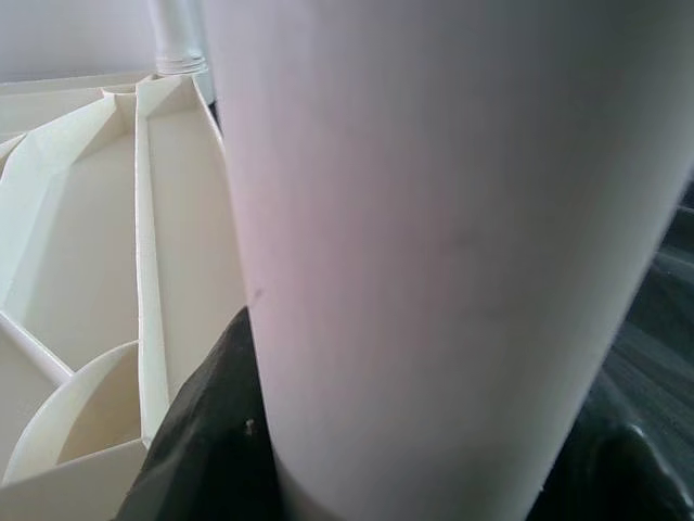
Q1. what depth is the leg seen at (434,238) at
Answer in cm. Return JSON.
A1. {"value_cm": 5.0}

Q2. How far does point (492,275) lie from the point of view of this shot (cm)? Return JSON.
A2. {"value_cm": 5.1}

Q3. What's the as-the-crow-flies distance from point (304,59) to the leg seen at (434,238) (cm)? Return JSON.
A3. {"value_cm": 2.4}

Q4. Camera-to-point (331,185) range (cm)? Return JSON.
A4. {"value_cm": 5.0}

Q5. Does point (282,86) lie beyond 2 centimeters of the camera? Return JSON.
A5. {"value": true}

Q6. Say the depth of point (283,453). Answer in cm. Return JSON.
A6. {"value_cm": 6.0}

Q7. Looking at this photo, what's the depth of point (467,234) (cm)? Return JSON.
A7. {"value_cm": 4.9}

